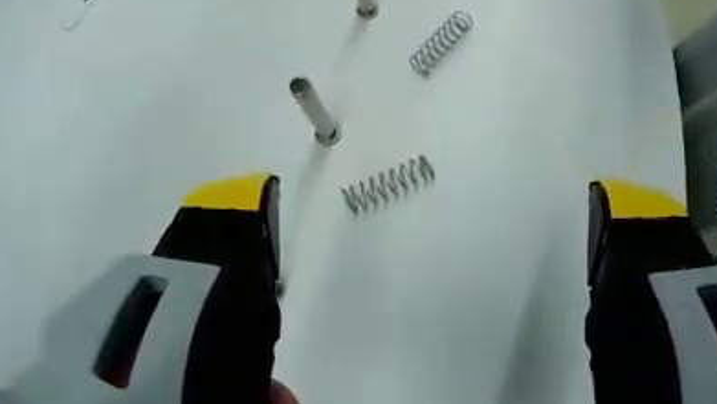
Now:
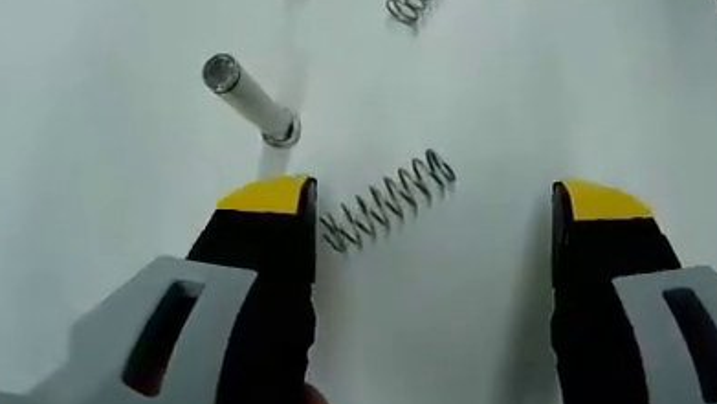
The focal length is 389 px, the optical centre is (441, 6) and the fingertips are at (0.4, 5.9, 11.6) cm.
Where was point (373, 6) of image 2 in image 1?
[400, 60]
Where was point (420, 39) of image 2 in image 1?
[432, 86]
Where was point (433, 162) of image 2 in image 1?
[423, 163]
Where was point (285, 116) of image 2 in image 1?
[332, 124]
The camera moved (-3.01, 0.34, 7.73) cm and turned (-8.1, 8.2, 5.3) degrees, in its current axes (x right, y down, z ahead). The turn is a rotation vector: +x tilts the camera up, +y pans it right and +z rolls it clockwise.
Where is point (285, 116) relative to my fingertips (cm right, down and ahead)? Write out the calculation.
Same point in image 1: (332, 124)
Lens distortion: large, but it mostly cancels out here
With the camera's turn undone = (332, 124) rotated by (8.1, -8.2, -5.3) degrees = (283, 82)
Disparity in y = 82 - 116 = -34 px
Pixels from centre = 82 - 6 = 76 px
Depth = (focal length · move down - pixels from centre · move ahead) / disparity = (389 · 0.34 - 76 · 7.73) / (-34) = (132.26 - 587.48) / (-34) = -455.22 / (-34) = 13.4 cm
Right of the camera ≈ -5.9 cm
Down from the camera ≈ 4.1 cm
Offset = (right, down, depth) - fingertips = (-5.9, 4.1, 13.4) - (0.4, 5.9, 11.6) = (-6.3, -1.8, 1.8) cm
If I closed now, would that point be between the fingertips? no
